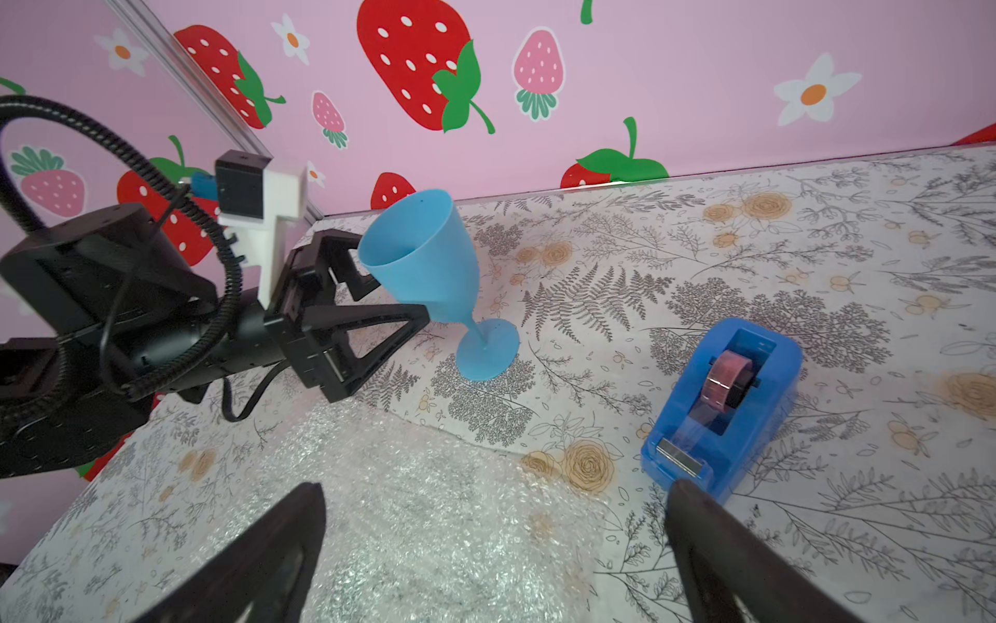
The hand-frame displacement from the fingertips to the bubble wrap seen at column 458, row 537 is 2.9 cm to the left, 19.4 cm down and 11.1 cm forward.
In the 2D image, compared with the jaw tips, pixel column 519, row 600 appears lower.
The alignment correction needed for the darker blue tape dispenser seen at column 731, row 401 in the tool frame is 15.2 cm to the right and 6.3 cm down.
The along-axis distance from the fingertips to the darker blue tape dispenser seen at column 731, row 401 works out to 11.3 cm.
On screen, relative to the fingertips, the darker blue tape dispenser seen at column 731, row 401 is higher.
